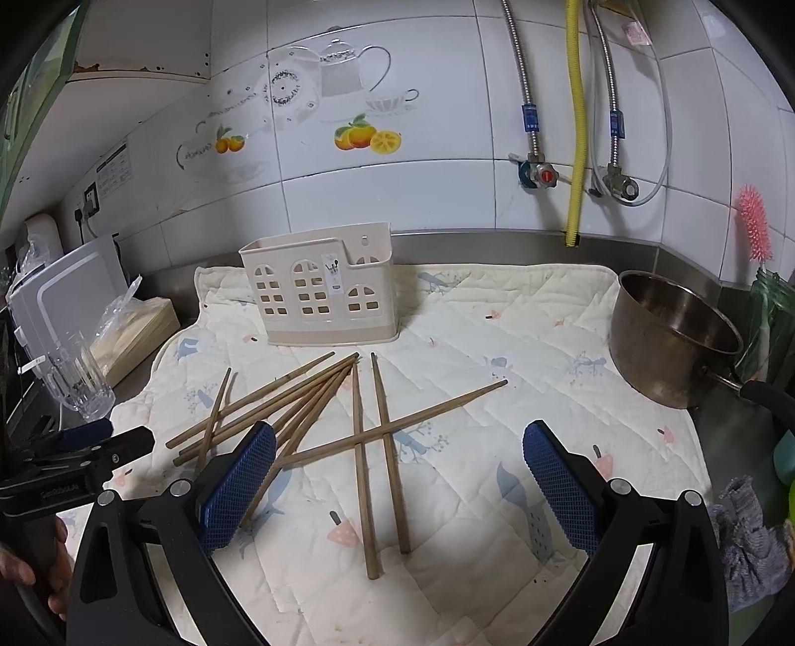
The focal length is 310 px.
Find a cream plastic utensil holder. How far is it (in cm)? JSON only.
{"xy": [321, 285], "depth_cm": 35.6}
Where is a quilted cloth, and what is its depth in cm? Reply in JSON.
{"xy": [490, 566], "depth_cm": 15.1}
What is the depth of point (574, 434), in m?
0.23
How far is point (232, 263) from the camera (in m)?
0.48
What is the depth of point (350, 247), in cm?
38.6
